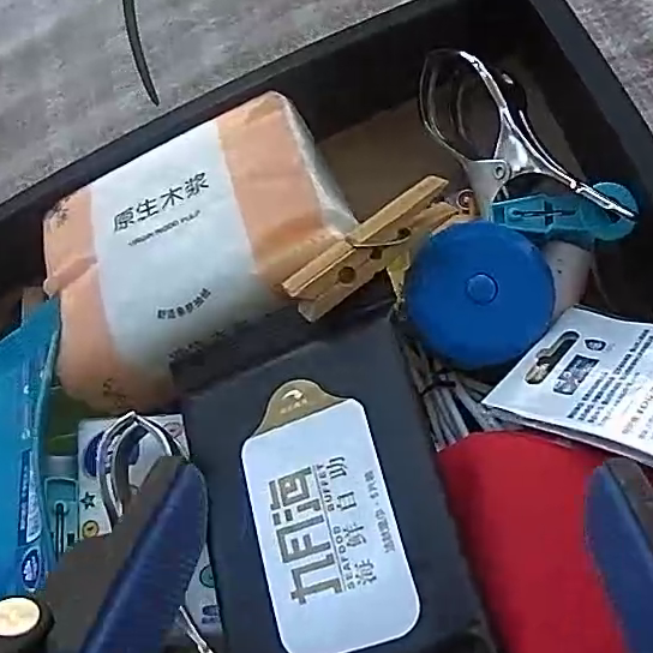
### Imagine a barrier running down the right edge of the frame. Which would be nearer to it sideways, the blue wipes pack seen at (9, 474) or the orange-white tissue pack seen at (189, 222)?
the orange-white tissue pack

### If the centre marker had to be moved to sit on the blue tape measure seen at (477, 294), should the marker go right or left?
right

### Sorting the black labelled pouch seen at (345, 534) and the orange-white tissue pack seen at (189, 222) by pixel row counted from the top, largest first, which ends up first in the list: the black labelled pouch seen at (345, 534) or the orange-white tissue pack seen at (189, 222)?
the black labelled pouch

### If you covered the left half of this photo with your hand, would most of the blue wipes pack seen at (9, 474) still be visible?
no

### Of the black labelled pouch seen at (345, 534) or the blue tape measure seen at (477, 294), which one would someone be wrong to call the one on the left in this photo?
the blue tape measure

